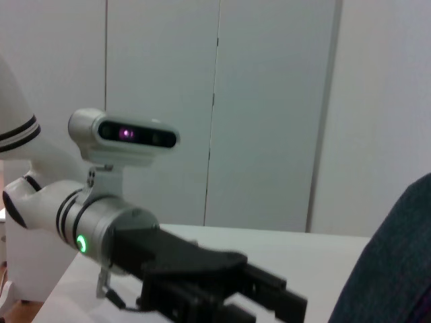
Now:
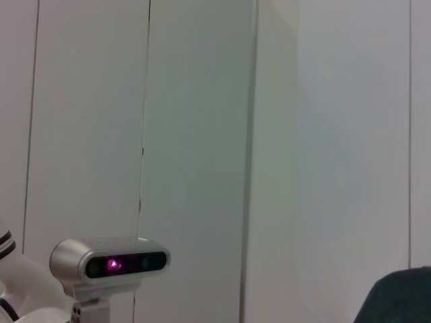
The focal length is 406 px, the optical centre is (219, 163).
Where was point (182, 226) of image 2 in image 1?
[255, 122]
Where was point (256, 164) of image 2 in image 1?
[340, 58]
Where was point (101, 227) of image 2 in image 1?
[176, 119]
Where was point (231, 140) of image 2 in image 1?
[315, 30]
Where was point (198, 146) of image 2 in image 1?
[277, 36]
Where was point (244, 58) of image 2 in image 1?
out of view
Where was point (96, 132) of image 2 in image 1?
[170, 18]
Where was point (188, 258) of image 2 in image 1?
[259, 154]
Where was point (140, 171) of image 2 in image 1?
[214, 63]
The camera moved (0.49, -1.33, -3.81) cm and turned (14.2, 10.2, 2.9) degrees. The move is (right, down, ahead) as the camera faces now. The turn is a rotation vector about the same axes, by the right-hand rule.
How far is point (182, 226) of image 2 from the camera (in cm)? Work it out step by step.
Match in image 1: (255, 122)
Lens distortion: small
With the camera's turn undone = (255, 122) rotated by (-14.2, -10.2, -2.9) degrees = (183, 223)
Shift in y = 223 − 226 = -3 px, too small to triangulate
Depth by eye ≈ 135.0 cm
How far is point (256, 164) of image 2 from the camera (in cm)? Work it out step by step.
Match in image 1: (340, 58)
Lens distortion: small
With the camera's turn undone = (340, 58) rotated by (-14.2, -10.2, -2.9) degrees = (259, 159)
Shift in y = 159 − 164 = -5 px, too small to triangulate
Depth by eye ≈ 131.4 cm
